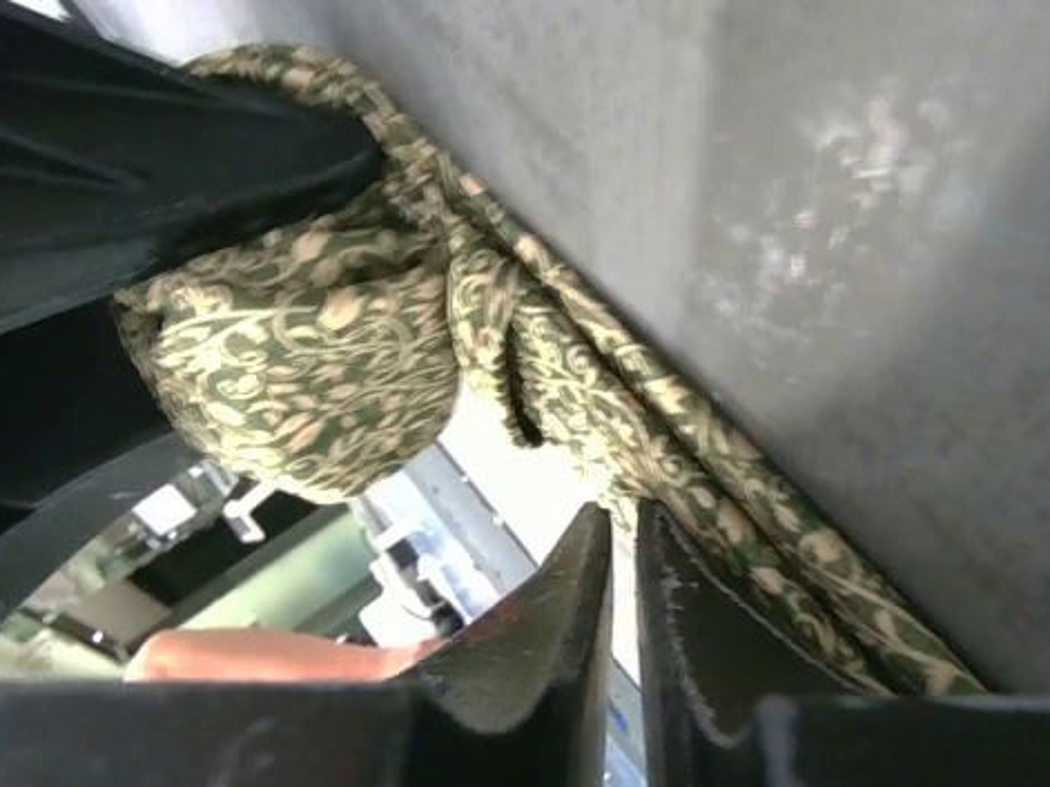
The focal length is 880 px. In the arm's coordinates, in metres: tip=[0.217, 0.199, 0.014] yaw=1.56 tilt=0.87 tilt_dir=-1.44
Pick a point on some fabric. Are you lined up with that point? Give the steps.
Fabric: at (308, 348)
Spot straight below the gripper: (626, 518)
Gap right in the picture ≈ -0.043 m
Gap up in the picture ≈ 0.027 m
Picture right, in the arm's axes = (cos(yaw), sin(yaw)) = (cos(1.56), sin(1.56)) = (0.011, 1.000)
Picture up, in the arm's axes = (-sin(yaw), cos(yaw)) = (-1.000, 0.011)
Move = gap right × picture right + gap up × picture up = -0.043 × (0.011, 1.000) + 0.027 × (-1.000, 0.011) = (-0.027, -0.043) m
Target = tip + move = (0.217, 0.199) + (-0.027, -0.043) = (0.190, 0.156) m
Distance to move = √((-0.027)² + (-0.043)²) = 0.051 m
Lined up (within 0.02 m)? 0.051 ≥ 0.02, so no
